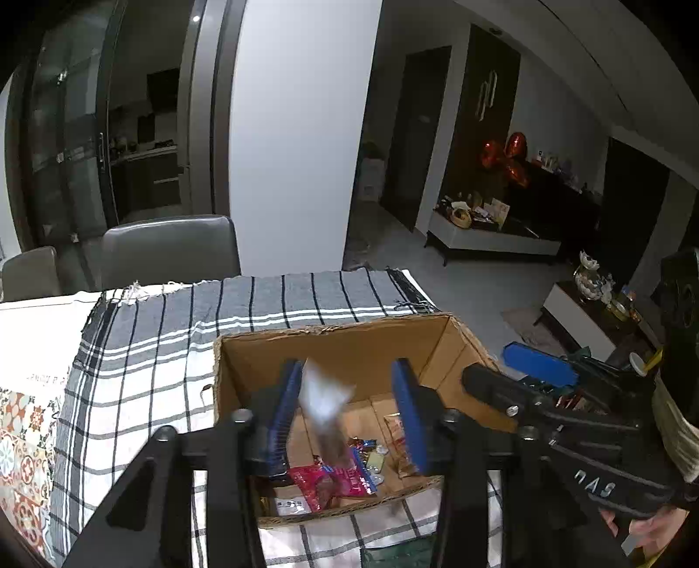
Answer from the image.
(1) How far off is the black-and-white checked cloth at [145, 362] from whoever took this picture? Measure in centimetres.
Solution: 32.2
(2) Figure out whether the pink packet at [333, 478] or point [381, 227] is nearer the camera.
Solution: pink packet at [333, 478]
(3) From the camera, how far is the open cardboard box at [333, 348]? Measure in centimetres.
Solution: 24.4
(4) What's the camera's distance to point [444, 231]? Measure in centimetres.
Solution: 216.7
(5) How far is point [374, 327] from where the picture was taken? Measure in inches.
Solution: 9.6
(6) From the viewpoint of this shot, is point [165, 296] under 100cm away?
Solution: yes
